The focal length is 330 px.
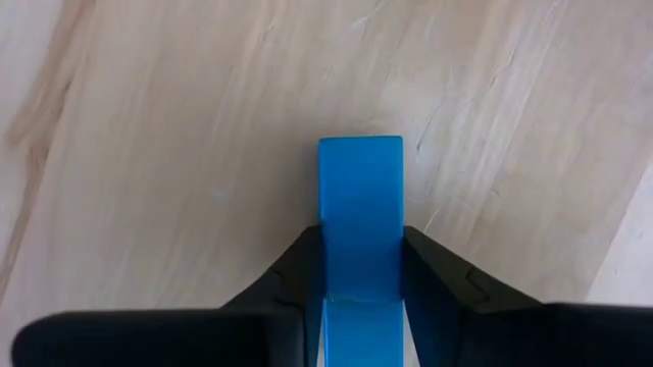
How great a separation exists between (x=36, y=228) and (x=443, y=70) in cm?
13.7

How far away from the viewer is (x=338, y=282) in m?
0.095

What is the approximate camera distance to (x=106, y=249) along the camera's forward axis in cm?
10.4

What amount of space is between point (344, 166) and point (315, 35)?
0.042 meters

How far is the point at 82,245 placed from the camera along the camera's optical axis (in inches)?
4.09

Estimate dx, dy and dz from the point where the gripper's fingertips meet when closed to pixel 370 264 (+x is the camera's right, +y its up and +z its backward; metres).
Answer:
(0.001, -0.004, 0.015)

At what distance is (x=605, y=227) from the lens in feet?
0.354

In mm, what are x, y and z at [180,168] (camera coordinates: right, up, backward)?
(-46, 5, -102)

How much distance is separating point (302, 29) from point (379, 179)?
0.168ft

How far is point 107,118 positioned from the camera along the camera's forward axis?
0.100 meters

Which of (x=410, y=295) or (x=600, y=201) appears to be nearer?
(x=410, y=295)

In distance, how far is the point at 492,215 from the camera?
0.107 m

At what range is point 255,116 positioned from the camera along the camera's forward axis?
0.334 feet

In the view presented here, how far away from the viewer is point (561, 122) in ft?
0.342

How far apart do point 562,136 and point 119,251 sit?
146mm

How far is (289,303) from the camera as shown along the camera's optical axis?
0.060m

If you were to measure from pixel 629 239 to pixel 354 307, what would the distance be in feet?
0.311

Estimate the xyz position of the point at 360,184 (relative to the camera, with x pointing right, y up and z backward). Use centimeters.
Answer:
(0.9, 0.1, -9.4)

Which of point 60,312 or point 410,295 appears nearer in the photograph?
point 410,295

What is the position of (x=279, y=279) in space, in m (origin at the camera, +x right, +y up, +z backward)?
(-0.011, -0.020, -0.069)

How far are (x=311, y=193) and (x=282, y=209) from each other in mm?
11

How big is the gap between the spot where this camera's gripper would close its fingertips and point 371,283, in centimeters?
1.7

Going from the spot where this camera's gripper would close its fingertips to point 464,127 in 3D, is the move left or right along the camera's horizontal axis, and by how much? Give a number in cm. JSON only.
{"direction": "right", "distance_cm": 3.2}

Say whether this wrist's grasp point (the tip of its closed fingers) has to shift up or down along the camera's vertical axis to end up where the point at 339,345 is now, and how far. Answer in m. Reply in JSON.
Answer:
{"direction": "down", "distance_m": 0.028}
